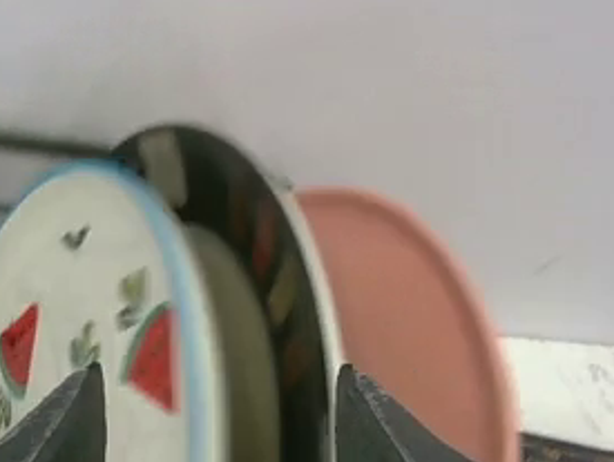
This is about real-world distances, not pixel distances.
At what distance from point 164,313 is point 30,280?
0.10 meters

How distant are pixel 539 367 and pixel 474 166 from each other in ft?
0.75

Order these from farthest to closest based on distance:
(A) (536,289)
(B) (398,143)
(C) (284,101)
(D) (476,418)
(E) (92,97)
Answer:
1. (A) (536,289)
2. (B) (398,143)
3. (C) (284,101)
4. (E) (92,97)
5. (D) (476,418)

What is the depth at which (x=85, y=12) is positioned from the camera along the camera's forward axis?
0.31m

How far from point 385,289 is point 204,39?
11.5 centimetres

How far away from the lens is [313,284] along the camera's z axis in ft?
0.78

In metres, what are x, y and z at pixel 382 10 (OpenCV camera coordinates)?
(0.028, -0.083, 0.337)

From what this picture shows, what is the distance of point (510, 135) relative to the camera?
42.2 cm

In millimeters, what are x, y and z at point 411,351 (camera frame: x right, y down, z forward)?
(35, 41, 297)

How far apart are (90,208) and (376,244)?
0.338ft

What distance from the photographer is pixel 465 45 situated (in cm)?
36.4

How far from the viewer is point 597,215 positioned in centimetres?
50.3

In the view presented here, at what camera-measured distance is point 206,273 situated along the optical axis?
0.28 metres

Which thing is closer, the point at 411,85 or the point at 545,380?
the point at 411,85

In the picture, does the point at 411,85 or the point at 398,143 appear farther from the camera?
the point at 398,143

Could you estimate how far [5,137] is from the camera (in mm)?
349

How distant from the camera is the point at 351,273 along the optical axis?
32.5 centimetres

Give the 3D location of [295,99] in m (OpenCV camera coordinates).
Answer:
(-0.005, -0.055, 0.369)

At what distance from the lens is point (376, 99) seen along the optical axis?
0.38m

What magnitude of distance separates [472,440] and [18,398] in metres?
0.16

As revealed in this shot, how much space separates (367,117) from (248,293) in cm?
15.0

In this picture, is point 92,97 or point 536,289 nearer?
point 92,97

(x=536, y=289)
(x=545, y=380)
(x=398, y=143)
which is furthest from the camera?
(x=545, y=380)
